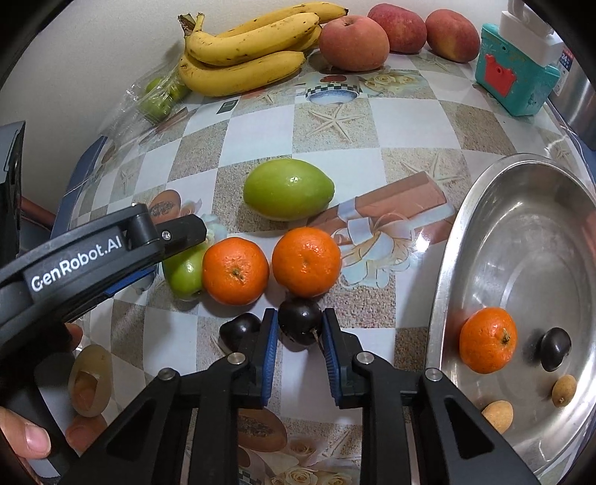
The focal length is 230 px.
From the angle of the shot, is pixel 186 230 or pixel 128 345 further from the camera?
pixel 128 345

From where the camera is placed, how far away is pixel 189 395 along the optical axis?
6.1 centimetres

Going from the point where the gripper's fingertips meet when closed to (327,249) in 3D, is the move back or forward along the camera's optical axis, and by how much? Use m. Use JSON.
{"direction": "back", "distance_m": 0.018}

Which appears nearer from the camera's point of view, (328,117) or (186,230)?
(186,230)

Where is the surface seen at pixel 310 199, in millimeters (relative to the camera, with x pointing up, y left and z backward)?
(32, -7, -125)

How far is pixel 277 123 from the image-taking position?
0.17 m

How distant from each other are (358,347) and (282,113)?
0.630ft

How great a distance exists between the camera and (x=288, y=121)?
6.78 inches

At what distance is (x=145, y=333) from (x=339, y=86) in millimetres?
290

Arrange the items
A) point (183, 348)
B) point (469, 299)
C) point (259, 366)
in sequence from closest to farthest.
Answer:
point (259, 366)
point (469, 299)
point (183, 348)

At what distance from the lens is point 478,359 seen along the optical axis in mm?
79

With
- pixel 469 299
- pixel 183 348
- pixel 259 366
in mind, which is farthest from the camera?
pixel 183 348

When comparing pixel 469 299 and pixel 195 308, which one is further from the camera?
pixel 195 308

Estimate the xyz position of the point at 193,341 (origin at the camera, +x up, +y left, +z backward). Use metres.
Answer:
(-0.063, 0.076, -0.148)

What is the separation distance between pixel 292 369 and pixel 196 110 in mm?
295

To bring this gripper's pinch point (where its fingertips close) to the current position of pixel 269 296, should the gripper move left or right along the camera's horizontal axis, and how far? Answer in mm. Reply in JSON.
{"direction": "left", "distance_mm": 19}

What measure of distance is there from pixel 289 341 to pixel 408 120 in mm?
186

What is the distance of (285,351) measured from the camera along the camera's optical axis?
5.13 inches

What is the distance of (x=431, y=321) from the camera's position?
3.33 inches

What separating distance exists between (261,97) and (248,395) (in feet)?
0.81

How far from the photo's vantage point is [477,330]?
0.08 m

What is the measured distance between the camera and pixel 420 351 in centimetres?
10.9

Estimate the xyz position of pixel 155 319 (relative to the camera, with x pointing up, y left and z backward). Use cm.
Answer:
(-5.4, 12.2, -16.3)

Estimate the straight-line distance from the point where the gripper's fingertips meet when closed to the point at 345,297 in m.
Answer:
0.03

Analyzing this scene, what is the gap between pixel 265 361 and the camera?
7.9cm

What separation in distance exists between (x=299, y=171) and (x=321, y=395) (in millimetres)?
130

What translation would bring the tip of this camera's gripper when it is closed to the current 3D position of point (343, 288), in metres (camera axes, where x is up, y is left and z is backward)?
(0.018, -0.026, -0.002)
